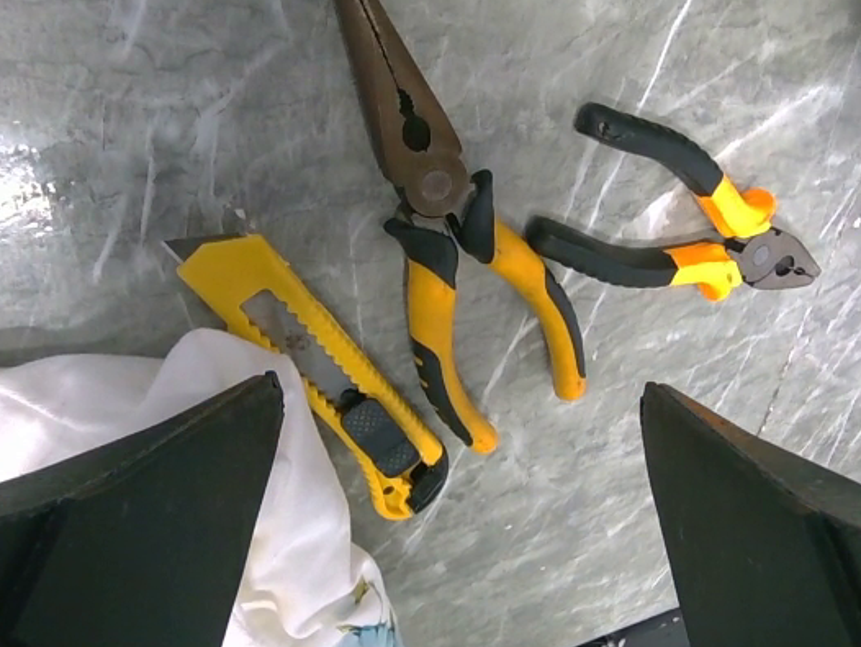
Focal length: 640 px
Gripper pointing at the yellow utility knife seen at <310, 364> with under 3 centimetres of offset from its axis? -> No
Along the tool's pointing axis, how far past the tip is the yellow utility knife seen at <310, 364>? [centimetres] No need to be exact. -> 3
